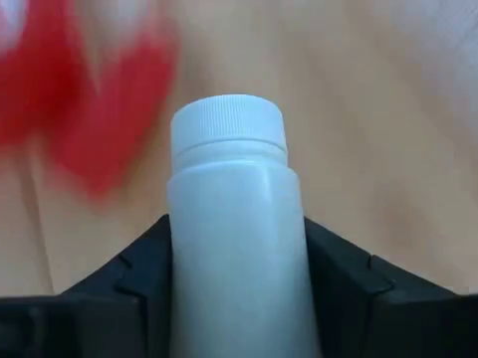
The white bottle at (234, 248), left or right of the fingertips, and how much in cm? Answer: left: 0.5 centimetres
